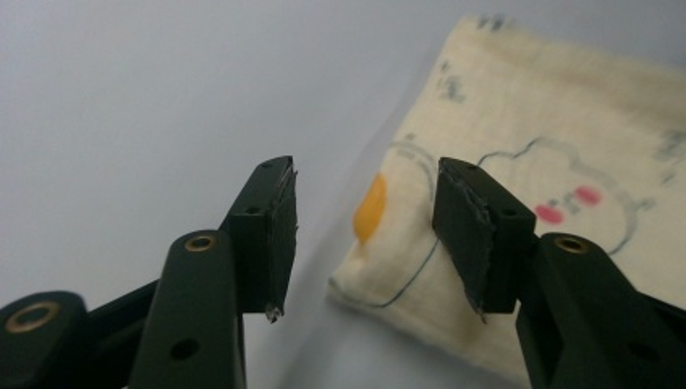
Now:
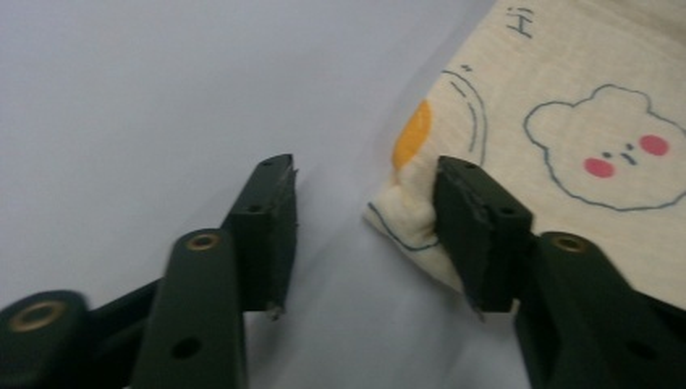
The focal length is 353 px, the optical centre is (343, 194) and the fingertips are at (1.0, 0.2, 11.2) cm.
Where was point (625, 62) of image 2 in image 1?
[548, 115]
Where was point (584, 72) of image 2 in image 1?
[518, 124]
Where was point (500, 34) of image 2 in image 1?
[437, 102]
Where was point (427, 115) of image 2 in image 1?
[383, 185]
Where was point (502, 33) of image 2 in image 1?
[438, 100]
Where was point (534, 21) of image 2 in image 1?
[464, 85]
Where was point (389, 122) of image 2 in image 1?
[344, 202]
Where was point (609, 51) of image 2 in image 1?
[532, 106]
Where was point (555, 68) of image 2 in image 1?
[492, 123]
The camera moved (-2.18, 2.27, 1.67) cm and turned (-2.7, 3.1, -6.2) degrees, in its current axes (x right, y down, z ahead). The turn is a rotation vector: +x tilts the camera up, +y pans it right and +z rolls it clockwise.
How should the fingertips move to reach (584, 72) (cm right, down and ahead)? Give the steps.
In image 1: (518, 124)
Lens distortion: small
Corrected for the turn = (518, 124) rotated by (2.7, -3.1, 6.2) degrees = (504, 127)
Disparity in x = 504 - 584 = -80 px
Pixels from centre = 504 - 343 = 161 px
Depth = (focal length · move right - pixels from centre · move ahead) / disparity = (353 · (-2.18) - 161 · 1.67) / (-80) = (-769.54 - 268.87) / (-80) = -1038.41 / (-80) = 13.0 cm
Right of the camera ≈ 9.0 cm
Down from the camera ≈ -4.6 cm
Offset = (right, down, depth) - fingertips = (9.0, -4.6, 13.0) - (1.0, 0.2, 11.2) = (8.0, -4.8, 1.8) cm
Between the fingers? no
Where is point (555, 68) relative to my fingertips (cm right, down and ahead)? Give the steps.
In image 1: (492, 123)
Lens distortion: small
Corrected for the turn = (492, 123) rotated by (2.7, -3.1, 6.2) degrees = (479, 123)
Disparity in x = 479 - 555 = -76 px
Pixels from centre = 479 - 343 = 136 px
Depth = (focal length · move right - pixels from centre · move ahead) / disparity = (353 · (-2.18) - 136 · 1.67) / (-76) = (-769.54 - 227.12) / (-76) = -996.66 / (-76) = 13.1 cm
Right of the camera = (x - centre x) · depth / focal length = (555 - 343) · 13.1 / 353 = 7.9 cm
Down from the camera = (y - centre y) · depth / focal length = (68 - 194) · 13.1 / 353 = -4.7 cm
Offset = (right, down, depth) - fingertips = (7.9, -4.7, 13.1) - (1.0, 0.2, 11.2) = (6.9, -4.9, 1.9) cm
Between the fingers? no
